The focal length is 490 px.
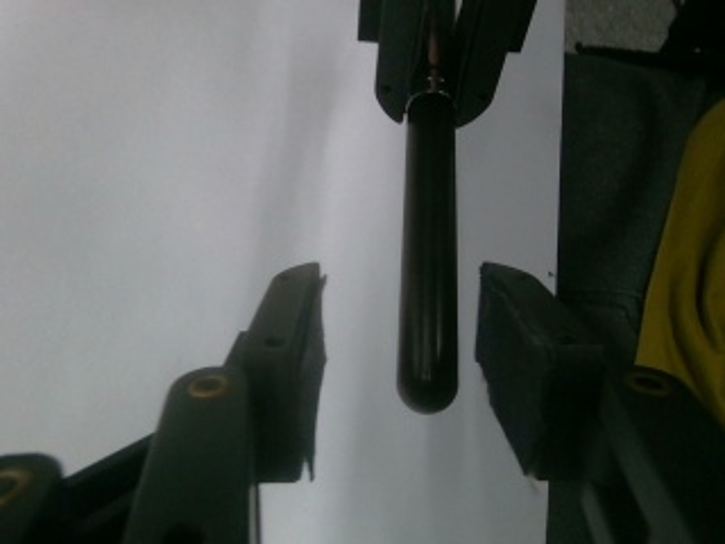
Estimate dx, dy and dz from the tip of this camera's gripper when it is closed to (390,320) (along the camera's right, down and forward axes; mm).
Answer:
(3, 10, 67)

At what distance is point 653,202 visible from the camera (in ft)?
0.932

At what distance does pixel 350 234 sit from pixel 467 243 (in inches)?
1.79

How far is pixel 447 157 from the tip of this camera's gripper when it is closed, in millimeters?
37

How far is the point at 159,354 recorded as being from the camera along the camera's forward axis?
171 millimetres

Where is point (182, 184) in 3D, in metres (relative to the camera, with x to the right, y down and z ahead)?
(-0.069, -0.033, 0.187)

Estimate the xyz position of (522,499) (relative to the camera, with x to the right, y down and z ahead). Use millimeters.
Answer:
(55, 79, 170)

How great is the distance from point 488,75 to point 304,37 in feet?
0.378

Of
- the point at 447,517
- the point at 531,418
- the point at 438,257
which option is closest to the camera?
the point at 531,418

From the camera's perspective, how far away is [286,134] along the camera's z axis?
0.195m

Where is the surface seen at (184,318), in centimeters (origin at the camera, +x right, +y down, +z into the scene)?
(-6.4, 1.7, 17.5)

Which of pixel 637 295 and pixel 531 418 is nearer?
pixel 531 418

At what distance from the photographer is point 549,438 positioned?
0.075 m

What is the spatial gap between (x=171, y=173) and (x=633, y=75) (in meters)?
0.300

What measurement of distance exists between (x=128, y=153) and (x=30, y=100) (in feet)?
0.149

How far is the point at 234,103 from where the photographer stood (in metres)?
0.197

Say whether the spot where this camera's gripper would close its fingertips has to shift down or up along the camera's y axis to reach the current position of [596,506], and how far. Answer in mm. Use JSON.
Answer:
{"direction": "down", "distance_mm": 25}

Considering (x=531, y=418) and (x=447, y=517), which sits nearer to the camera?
(x=531, y=418)

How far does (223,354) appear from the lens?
173 mm

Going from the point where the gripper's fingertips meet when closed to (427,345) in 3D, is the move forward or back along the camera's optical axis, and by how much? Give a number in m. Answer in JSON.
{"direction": "back", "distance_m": 0.019}

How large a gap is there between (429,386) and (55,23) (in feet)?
0.704

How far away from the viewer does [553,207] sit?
197 mm

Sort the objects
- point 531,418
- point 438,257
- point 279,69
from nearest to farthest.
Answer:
point 531,418 < point 438,257 < point 279,69

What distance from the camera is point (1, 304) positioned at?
0.170 meters

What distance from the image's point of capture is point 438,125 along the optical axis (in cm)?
12.0

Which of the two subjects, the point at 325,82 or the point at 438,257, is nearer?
the point at 438,257

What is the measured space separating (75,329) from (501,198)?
0.166 m
